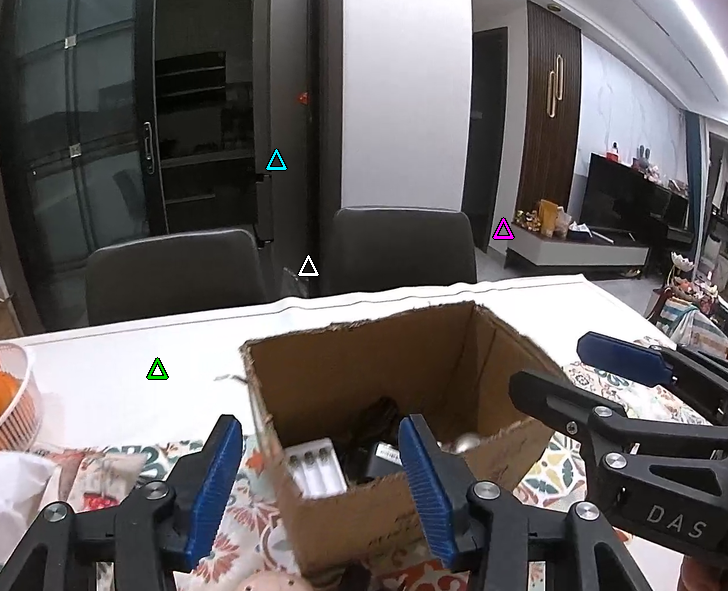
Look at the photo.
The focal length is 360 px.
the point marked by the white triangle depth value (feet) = 5.8
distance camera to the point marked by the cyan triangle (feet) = 4.9
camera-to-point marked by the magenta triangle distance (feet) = 9.5
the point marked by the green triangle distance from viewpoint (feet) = 1.5
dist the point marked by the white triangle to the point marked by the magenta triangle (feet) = 6.3
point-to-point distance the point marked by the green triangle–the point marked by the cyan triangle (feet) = 4.2
